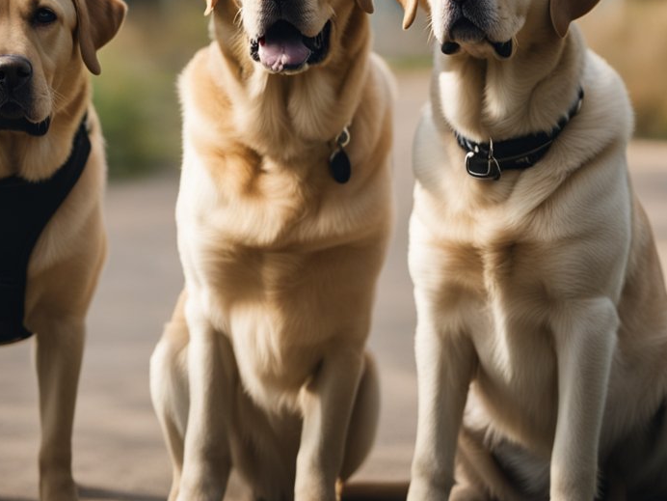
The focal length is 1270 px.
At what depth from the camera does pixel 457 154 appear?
3.66 meters

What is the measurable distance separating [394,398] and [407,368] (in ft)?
2.04

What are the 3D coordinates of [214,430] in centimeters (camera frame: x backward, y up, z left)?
(-384, -54, 36)

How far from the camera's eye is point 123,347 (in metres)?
7.23

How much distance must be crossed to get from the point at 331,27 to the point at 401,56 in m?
22.8

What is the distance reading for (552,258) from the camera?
11.4ft

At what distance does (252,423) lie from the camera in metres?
4.06

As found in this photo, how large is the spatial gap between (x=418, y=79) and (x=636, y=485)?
55.5 feet

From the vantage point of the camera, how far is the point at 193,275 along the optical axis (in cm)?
384

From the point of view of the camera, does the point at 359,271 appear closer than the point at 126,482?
Yes

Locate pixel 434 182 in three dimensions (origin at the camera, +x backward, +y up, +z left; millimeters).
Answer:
(-3661, 194, -288)

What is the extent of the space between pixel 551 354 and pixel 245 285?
0.91 metres

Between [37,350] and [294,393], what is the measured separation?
82 cm

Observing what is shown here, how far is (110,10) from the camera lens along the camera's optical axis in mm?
3941

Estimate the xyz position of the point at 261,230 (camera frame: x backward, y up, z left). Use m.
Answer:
(-3.71, 0.06, 0.21)

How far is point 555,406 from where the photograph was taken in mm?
3693

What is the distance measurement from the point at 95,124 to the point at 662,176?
8.44 meters

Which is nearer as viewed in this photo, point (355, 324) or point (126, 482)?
point (355, 324)

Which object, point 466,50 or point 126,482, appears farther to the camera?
point 126,482

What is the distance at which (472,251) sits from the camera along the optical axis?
11.6 ft

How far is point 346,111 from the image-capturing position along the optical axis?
3.85m
